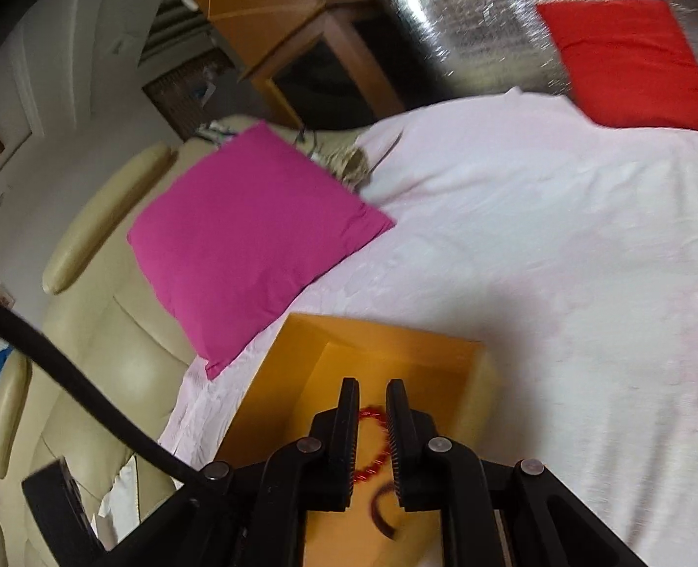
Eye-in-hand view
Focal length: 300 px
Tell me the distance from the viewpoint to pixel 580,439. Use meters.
0.13
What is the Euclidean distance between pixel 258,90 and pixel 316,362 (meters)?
0.95
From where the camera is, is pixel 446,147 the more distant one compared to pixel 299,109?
no
